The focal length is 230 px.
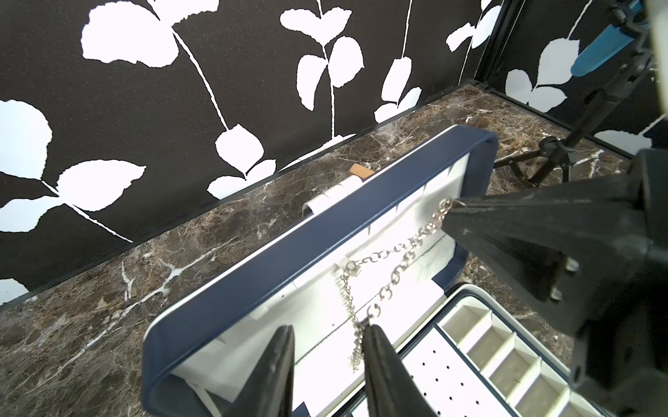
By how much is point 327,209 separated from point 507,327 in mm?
222

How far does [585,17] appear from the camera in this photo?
0.456 m

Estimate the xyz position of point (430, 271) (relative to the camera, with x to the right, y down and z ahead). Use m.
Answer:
(0.104, 0.066, 0.239)

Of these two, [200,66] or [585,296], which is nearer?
[585,296]

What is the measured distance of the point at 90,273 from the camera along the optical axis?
0.374m

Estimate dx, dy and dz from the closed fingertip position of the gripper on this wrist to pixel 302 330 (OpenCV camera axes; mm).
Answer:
(-18, 32, 65)

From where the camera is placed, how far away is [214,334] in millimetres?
99

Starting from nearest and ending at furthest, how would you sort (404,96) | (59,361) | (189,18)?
(189,18), (59,361), (404,96)

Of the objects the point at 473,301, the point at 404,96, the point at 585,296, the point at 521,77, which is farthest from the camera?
the point at 521,77

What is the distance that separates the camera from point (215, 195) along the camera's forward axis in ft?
1.465

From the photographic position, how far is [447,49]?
514 mm

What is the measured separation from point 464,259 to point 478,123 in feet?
1.273

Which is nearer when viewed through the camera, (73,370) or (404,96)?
(73,370)

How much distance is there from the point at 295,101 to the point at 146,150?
9.37 inches

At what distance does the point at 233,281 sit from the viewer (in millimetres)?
112

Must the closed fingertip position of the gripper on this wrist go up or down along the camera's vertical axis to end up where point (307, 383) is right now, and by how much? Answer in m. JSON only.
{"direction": "down", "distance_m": 0.094}

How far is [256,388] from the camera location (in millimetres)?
63

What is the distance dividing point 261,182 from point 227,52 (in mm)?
211

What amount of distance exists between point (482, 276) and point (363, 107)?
35.8cm

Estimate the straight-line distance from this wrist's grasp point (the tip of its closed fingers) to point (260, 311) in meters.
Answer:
0.051

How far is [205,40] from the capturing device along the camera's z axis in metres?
0.299

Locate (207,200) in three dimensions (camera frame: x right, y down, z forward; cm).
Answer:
(-23.0, -0.3, 44.5)

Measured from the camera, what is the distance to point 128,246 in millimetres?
398

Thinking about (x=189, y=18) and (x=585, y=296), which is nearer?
(x=585, y=296)

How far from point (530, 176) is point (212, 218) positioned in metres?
0.565

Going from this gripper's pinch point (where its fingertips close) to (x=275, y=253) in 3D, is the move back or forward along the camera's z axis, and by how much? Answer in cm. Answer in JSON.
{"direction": "forward", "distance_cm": 2.4}

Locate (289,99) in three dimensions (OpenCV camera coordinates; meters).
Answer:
(-0.065, -0.165, 0.399)
